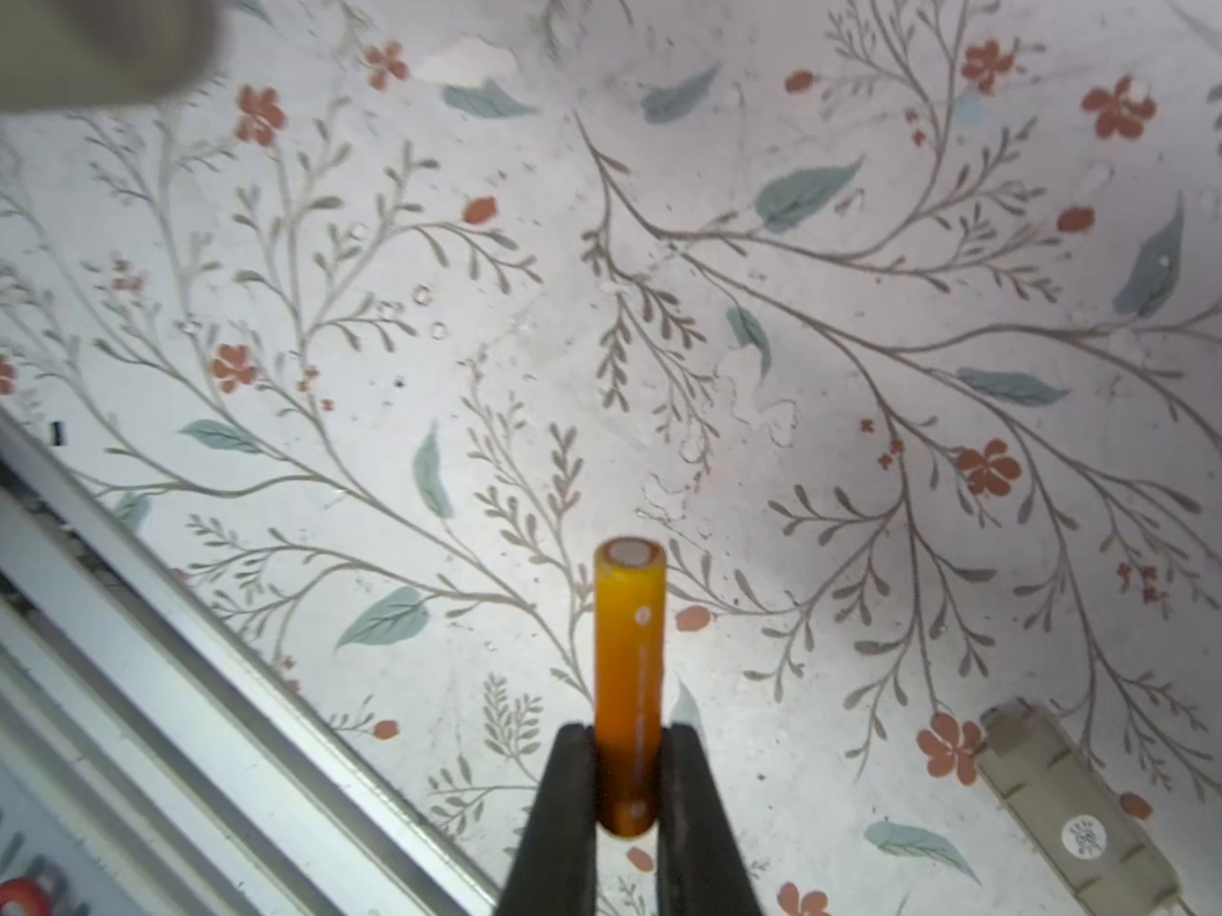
Relative position in the image: is the orange battery right or left of the small grey cover seen at (1073, 823)?
Answer: left
For the small grey cover seen at (1073, 823) to reach the orange battery, which depth direction relative to the camera is needed: farther or closer?
Answer: closer
The small grey cover seen at (1073, 823) won't move. To reach it, does the orange battery go up or down in the image?
Answer: down
